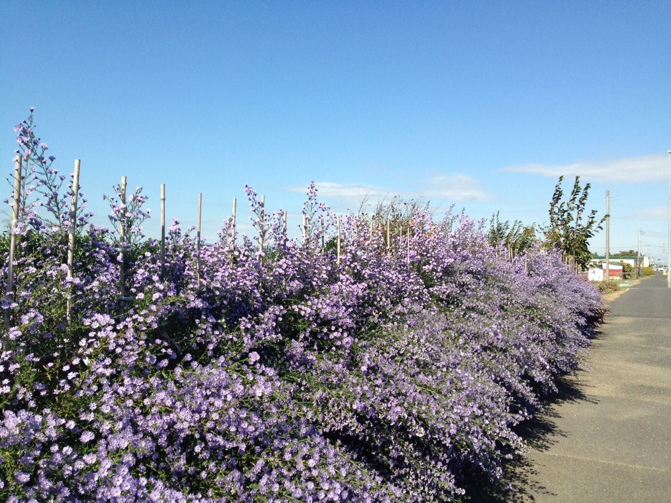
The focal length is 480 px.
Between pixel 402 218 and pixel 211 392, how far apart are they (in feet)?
26.8

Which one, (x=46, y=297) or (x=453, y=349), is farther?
(x=453, y=349)

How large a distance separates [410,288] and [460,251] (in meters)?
2.72

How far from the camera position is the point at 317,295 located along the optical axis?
436 centimetres

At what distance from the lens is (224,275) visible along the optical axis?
3443 millimetres

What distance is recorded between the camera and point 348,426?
3217 mm

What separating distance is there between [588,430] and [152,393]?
5.41 metres

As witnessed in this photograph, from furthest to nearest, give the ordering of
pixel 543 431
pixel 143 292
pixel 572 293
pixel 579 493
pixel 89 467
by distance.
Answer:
pixel 572 293 → pixel 543 431 → pixel 579 493 → pixel 143 292 → pixel 89 467

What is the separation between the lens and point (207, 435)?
2328mm

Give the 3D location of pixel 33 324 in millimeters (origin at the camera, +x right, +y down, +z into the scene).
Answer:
(-1581, 382, 2514)

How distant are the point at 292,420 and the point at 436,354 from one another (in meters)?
1.95

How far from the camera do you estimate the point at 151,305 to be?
2.77 metres

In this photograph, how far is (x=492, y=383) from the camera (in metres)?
4.21

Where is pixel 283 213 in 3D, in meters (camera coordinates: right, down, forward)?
(-0.50, -0.36, 4.61)

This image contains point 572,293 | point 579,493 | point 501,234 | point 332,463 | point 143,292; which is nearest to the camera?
point 332,463

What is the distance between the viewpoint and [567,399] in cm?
711

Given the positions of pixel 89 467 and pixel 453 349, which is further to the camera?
pixel 453 349

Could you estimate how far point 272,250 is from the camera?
173 inches

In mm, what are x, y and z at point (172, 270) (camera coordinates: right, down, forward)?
(-1173, 139, 3457)

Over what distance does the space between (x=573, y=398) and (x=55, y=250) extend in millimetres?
7066

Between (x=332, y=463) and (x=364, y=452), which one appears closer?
(x=332, y=463)

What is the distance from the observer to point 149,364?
2.63 m

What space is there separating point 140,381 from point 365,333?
2.38 meters
